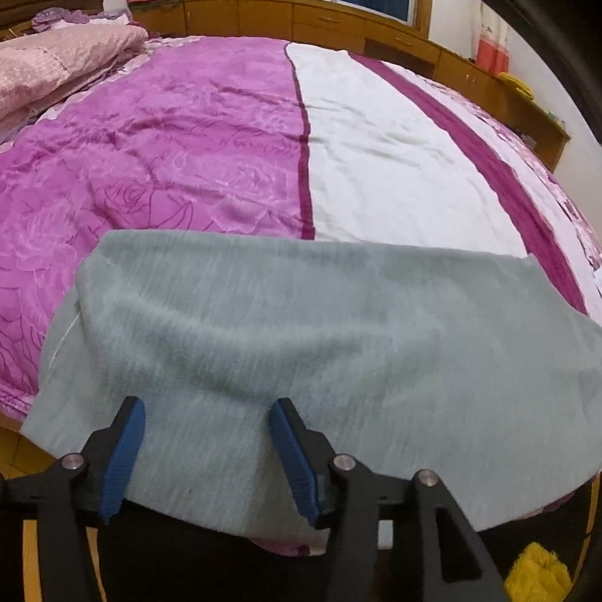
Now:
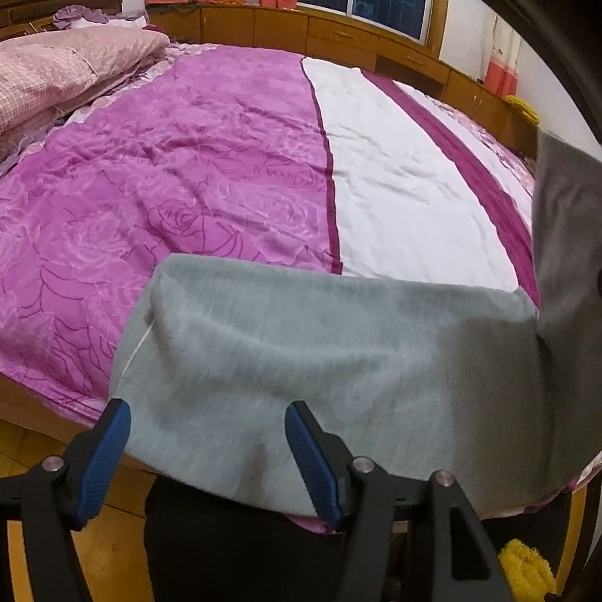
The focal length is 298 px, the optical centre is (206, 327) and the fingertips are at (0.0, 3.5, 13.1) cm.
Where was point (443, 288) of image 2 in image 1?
[440, 252]
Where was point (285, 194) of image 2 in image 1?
[251, 162]
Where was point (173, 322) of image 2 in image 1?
[94, 305]
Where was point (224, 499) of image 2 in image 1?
[160, 513]
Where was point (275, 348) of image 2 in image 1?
[215, 331]
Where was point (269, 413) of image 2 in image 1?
[212, 412]
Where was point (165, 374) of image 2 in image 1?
[89, 366]
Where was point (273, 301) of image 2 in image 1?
[222, 274]
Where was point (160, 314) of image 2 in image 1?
[82, 297]
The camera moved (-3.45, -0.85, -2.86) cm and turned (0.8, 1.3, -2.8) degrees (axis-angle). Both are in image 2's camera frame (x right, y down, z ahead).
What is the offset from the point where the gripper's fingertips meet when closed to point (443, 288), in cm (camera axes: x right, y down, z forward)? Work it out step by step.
Same point in image 1: (440, 252)
Lens distortion: too large to triangulate
Depth by eye ≈ 18.5 cm
Right of the camera ≈ 19.4 cm
Down from the camera ≈ -3.2 cm
Offset = (right, down, depth) - fingertips = (19.4, -3.2, 18.5) - (0.0, 3.5, 13.1) = (19.4, -6.7, 5.4) cm
Between the fingers? no
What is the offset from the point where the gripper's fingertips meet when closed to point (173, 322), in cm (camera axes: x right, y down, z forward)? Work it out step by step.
Same point in image 1: (94, 305)
Lens distortion: small
Corrected for the turn = (94, 305) rotated by (-0.8, -1.3, 2.8) degrees = (87, 303)
Disparity in x = 87 - 173 = -86 px
Pixels from centre = 87 - 206 = -119 px
Depth = (focal length · move right - pixels from centre · move ahead) / disparity = (298 · (-3.45) - (-119) · (-2.86)) / (-86) = (-1028.1 - 340.34) / (-86) = -1368.44 / (-86) = 15.9 cm
Right of the camera = (x - centre x) · depth / focal length = (173 - 206) · 15.9 / 298 = -1.8 cm
Down from the camera = (y - centre y) · depth / focal length = (322 - 327) · 15.9 / 298 = -0.3 cm
Offset = (right, down, depth) - fingertips = (-1.8, -0.3, 15.9) - (0.0, 3.5, 13.1) = (-1.8, -3.8, 2.8) cm
Between the fingers? no
